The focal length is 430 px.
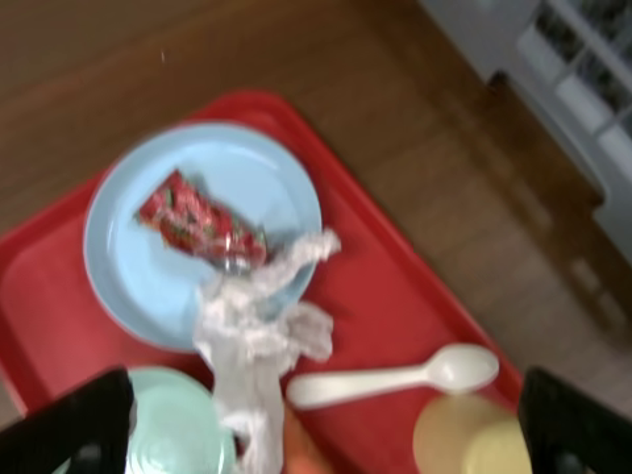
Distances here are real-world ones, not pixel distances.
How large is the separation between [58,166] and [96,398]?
1.179ft

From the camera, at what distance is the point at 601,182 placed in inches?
13.13

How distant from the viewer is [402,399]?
31.9cm

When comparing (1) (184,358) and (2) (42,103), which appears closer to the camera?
(1) (184,358)

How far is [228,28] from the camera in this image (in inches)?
16.46

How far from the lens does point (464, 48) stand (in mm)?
401

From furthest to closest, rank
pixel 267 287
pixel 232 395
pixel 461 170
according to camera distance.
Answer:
pixel 461 170
pixel 267 287
pixel 232 395

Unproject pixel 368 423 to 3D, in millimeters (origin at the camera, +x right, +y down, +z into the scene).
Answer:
(39, 138, 315)

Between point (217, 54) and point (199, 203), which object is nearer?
point (199, 203)

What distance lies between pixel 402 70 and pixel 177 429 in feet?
1.190

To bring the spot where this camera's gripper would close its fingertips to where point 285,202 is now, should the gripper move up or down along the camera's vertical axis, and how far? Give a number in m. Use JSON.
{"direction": "up", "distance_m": 0.063}

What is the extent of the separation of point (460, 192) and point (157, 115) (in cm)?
28.0

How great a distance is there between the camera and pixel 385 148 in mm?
381

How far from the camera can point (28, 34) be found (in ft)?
1.356

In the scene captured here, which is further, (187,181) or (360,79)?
(360,79)

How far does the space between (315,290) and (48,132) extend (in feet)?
0.913

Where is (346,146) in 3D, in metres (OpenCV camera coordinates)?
(0.028, -0.080, 0.382)

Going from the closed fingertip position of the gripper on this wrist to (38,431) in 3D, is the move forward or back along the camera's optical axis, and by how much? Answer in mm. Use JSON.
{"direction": "back", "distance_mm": 28}

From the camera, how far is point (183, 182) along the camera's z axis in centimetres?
34.7

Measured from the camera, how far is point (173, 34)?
41.6cm

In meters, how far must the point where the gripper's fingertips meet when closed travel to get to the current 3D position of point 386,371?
0.238

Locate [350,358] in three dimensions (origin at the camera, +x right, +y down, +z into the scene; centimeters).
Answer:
(2.7, 9.4, 32.8)

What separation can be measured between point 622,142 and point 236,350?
31.4 centimetres

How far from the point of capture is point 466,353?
0.317m

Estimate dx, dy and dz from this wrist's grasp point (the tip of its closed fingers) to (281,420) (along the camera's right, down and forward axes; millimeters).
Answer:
(-25, 87, 187)

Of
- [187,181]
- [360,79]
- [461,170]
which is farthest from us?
[360,79]

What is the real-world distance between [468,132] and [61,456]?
0.386 m
